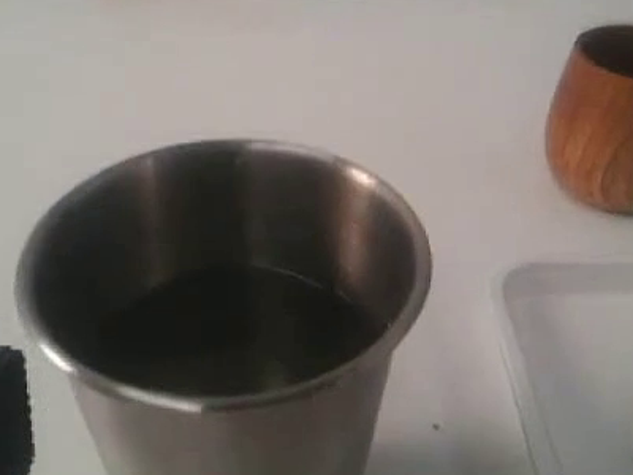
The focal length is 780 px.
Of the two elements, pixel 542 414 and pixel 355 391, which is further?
pixel 542 414

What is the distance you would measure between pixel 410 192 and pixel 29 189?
19.5 centimetres

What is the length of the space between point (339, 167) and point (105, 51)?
37.1 cm

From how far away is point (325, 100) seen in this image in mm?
479

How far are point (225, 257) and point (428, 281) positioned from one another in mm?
72

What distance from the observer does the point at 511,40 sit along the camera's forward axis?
55.2 centimetres

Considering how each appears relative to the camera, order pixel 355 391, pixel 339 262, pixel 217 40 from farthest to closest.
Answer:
pixel 217 40 → pixel 339 262 → pixel 355 391

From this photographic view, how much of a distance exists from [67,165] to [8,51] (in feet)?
0.501

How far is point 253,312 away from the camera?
0.744ft

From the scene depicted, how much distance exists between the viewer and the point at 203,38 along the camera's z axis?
1.779 ft

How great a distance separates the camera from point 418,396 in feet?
0.992

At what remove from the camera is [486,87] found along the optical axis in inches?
19.54

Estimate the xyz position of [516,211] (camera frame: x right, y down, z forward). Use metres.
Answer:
(0.102, -0.013, 0.394)

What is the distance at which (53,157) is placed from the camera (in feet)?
1.385

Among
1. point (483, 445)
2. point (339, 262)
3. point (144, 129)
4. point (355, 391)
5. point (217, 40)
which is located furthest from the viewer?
point (217, 40)

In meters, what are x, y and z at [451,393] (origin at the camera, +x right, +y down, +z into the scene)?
(0.052, 0.060, 0.304)

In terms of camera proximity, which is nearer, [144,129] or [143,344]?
[143,344]

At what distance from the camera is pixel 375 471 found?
277 millimetres

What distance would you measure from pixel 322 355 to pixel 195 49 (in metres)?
0.358

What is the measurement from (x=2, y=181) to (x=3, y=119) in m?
0.064

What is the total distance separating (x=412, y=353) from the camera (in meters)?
0.319

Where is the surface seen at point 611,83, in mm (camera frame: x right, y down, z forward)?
(131, -68, 341)

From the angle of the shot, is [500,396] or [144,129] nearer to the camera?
[500,396]
